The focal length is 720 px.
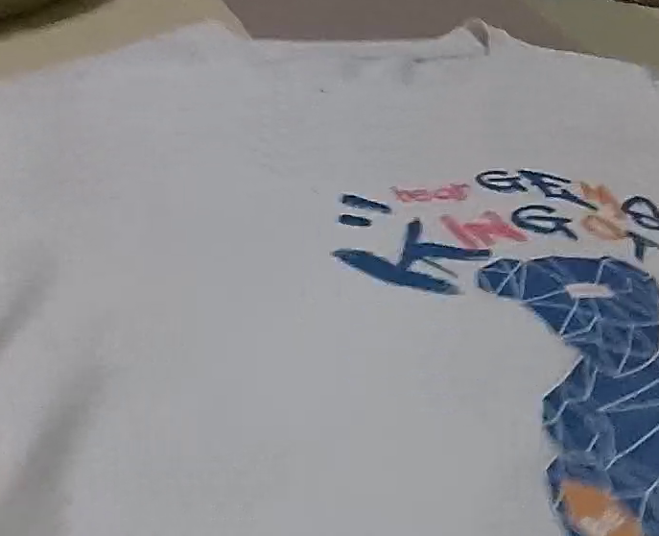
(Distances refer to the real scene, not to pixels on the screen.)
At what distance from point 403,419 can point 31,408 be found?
9.3 cm

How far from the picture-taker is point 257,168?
10.33 inches

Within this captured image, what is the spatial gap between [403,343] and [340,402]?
3.0cm

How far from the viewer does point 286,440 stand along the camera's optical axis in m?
0.168

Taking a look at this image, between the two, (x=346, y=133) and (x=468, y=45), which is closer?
(x=346, y=133)

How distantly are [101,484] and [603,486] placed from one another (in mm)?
124

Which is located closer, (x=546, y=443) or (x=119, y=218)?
(x=546, y=443)

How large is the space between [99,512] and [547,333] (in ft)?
0.455

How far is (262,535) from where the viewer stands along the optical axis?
0.147 m

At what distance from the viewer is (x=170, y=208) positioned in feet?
0.773

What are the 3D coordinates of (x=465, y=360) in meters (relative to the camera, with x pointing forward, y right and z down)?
(0.198, 0.038, 0.025)

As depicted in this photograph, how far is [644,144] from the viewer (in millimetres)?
336

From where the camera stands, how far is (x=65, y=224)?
22.2cm

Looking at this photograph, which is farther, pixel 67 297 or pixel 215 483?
pixel 67 297

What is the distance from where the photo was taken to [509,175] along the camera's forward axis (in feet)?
0.928

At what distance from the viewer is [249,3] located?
41.2 centimetres

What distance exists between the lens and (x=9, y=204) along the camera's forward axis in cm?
22.7

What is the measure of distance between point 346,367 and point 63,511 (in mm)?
83

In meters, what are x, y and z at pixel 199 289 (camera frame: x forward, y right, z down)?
(0.206, -0.038, 0.006)

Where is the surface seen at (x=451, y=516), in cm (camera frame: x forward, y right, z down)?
(15.7, 2.8, 5.7)

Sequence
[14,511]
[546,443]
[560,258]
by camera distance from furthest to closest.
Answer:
[560,258] > [546,443] > [14,511]

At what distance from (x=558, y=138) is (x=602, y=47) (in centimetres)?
20.2

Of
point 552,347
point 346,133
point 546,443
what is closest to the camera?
point 546,443
